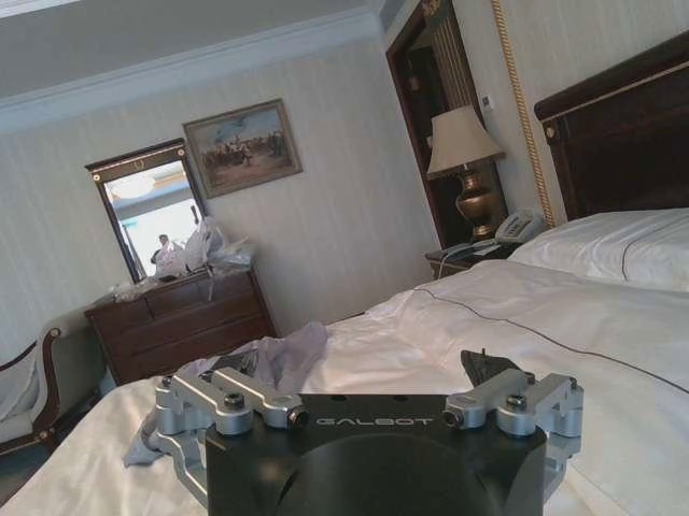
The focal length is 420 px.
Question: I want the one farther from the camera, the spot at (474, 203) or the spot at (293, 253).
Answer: The spot at (293, 253)

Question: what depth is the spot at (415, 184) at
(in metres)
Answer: 3.6 m

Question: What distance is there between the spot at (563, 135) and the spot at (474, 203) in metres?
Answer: 0.6 m

